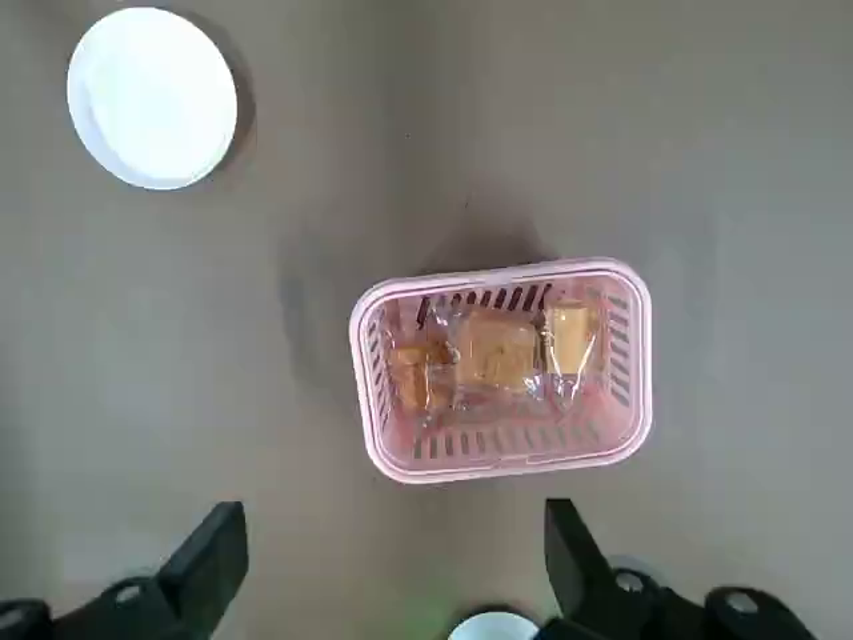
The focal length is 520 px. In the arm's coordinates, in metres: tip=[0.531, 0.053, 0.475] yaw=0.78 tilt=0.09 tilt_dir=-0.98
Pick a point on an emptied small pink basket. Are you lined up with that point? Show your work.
Emptied small pink basket: pixel (608, 427)
Spot straight below the gripper: (429, 287)
Error right in the picture ≈ 0.192 m
Error up in the picture ≈ -0.138 m
Picture right, in the arm's axes = (cos(yaw), sin(yaw)) = (cos(0.78), sin(0.78)) = (0.711, 0.703)
Picture up, in the arm's axes = (-sin(yaw), cos(yaw)) = (-0.703, 0.711)
Move = error right × picture right + error up × picture up = 0.192 × (0.711, 0.703) + (-0.138) × (-0.703, 0.711) = (0.234, 0.037) m
New position = tip + move = (0.531, 0.053) + (0.234, 0.037) = (0.765, 0.090) m
Distance to move = √(0.234² + 0.037²) = 0.237 m
Lined up (within 0.02 m)? 0.237 ≥ 0.02, so no
